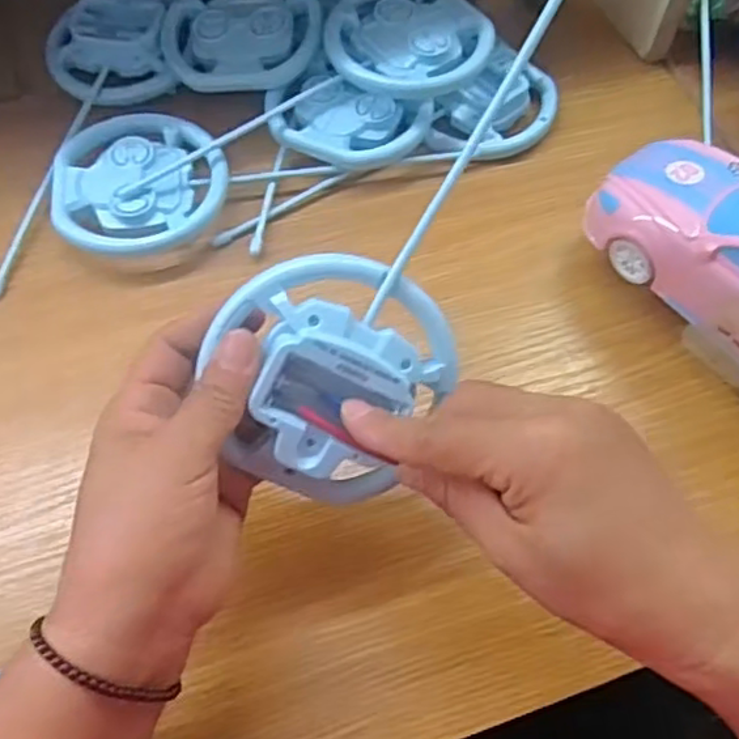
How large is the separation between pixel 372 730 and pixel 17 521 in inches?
7.51

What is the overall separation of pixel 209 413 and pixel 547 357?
224 millimetres

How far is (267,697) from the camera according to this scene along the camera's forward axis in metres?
0.339

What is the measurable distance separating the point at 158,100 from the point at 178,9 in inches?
2.46

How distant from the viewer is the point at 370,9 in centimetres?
48.9

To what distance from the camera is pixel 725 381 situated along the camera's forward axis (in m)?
0.427

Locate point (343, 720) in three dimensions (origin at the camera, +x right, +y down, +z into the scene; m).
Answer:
(-0.011, 0.149, 0.338)

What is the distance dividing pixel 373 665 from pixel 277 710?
45 mm

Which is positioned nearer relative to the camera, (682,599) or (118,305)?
(682,599)

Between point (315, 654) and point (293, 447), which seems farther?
point (315, 654)

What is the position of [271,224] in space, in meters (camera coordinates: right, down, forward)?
(-0.060, -0.089, 0.464)

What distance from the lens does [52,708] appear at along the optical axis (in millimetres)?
252

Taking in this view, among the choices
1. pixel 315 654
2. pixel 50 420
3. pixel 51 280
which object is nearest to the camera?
pixel 315 654

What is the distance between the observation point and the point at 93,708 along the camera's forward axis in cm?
25.7

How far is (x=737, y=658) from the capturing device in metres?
0.246

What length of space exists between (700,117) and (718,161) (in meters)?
0.109

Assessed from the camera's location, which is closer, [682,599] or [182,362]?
[682,599]

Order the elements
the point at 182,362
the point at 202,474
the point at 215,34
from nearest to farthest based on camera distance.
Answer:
the point at 202,474
the point at 182,362
the point at 215,34

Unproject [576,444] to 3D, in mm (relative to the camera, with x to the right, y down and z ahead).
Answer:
(67, 24, 251)

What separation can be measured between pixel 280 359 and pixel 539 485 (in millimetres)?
106

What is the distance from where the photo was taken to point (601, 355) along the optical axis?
43.5 centimetres

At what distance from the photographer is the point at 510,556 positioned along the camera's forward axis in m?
0.261

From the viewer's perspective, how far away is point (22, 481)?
0.382 metres
